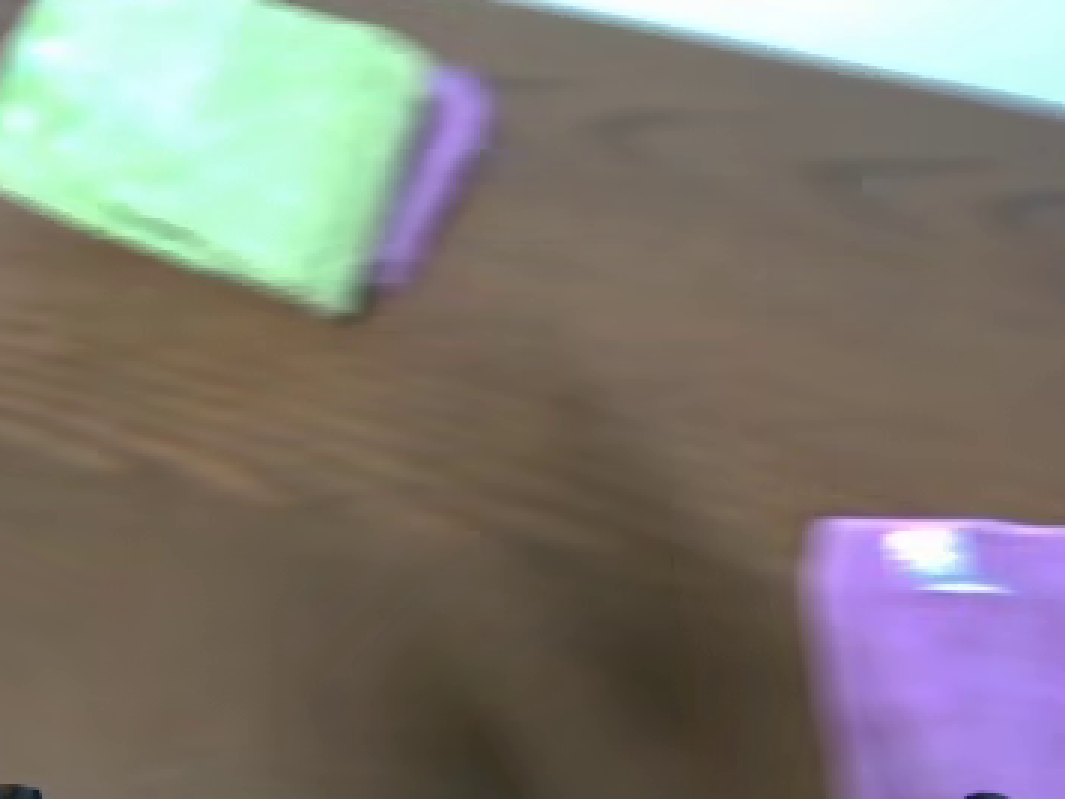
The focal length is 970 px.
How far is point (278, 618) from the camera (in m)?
0.321
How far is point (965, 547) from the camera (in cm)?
36.2
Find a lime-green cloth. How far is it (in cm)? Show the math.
Pixel: (192, 108)
Opposite edges: (2, 54), (393, 184)
Apparent size = √((393 − 2)² + (184 − 54)²) = 412 px
Physical size ≈ 16.2 cm
Distance = focal length × physical size / apparent size = 970 × 16.2 / 412 = 38.1 cm
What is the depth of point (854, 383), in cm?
40.8
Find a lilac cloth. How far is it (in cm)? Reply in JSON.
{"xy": [457, 120], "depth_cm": 43.9}
